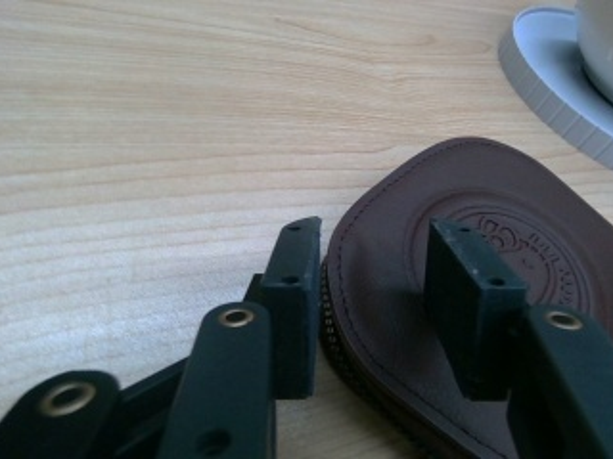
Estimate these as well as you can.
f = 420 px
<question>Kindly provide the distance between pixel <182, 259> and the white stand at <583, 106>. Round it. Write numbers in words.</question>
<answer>twenty-two centimetres</answer>
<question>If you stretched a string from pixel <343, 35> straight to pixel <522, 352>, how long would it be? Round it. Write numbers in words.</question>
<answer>twenty-one centimetres</answer>
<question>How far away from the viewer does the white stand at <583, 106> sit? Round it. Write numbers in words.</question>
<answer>twenty-one centimetres</answer>
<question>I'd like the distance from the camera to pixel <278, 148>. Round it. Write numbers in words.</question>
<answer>seventeen centimetres</answer>
